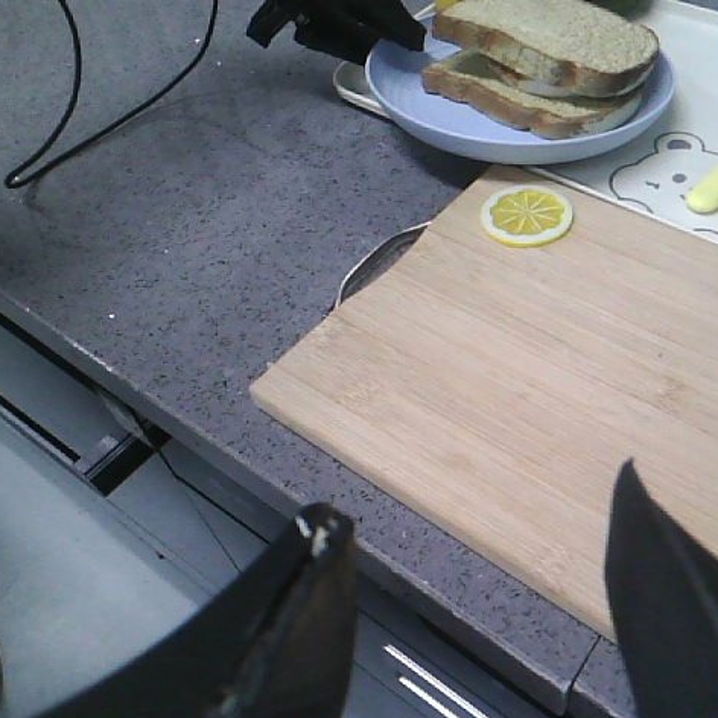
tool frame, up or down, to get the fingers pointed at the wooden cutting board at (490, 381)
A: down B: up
A: down
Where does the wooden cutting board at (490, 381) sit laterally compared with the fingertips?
Right 1.1 cm.
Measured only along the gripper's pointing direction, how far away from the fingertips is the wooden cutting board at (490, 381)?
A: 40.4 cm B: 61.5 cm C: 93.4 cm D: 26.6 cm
D: 26.6 cm
